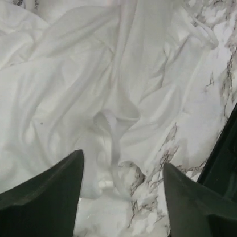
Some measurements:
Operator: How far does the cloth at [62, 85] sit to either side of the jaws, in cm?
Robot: Left by 6.3 cm
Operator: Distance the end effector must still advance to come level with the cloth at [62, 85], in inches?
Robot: 4.1 in
